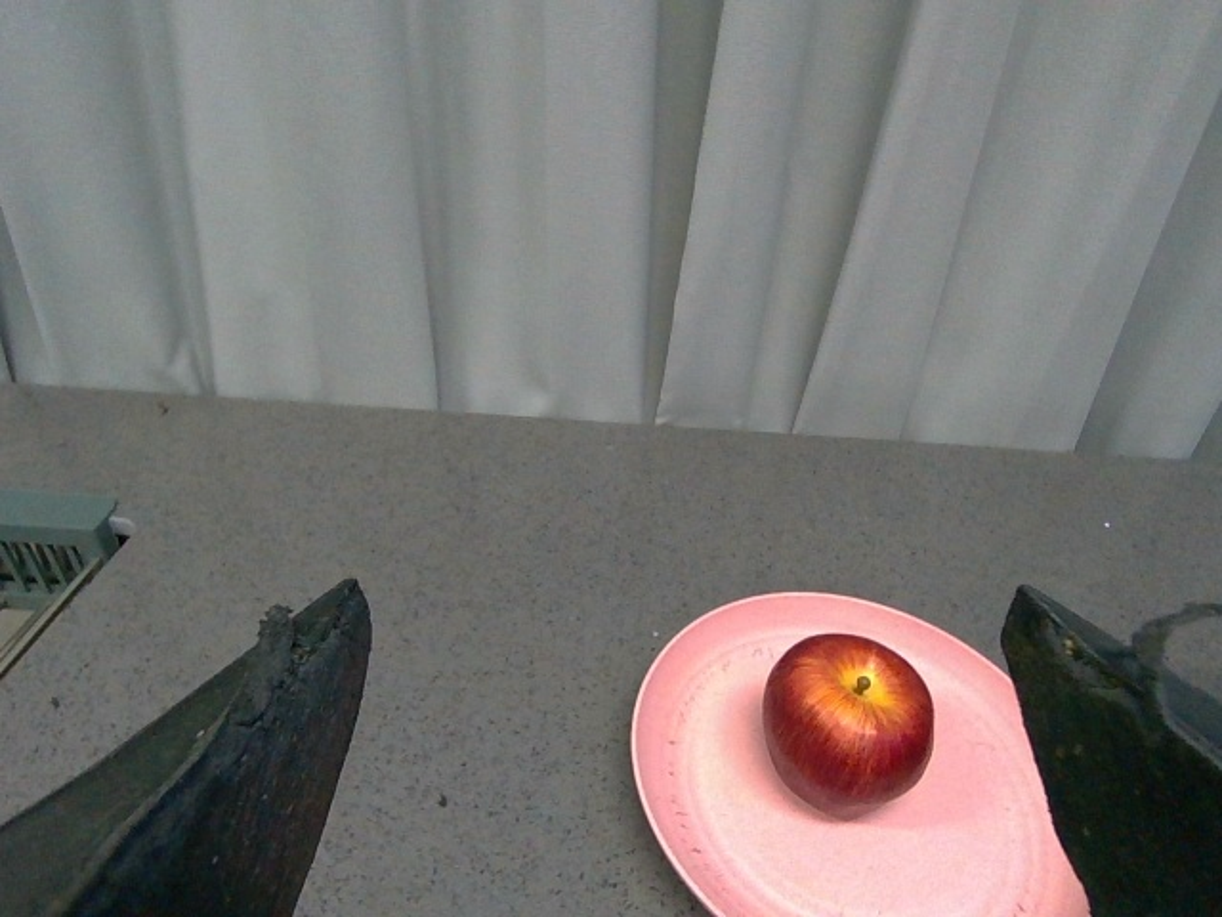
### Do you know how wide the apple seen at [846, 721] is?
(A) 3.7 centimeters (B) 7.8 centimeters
B

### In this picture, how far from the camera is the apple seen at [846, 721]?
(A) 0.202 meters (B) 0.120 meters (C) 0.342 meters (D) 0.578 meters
C

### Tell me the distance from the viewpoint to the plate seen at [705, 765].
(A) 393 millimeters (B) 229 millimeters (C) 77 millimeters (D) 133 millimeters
A

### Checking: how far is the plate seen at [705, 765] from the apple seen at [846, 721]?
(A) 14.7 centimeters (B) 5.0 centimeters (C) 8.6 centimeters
C

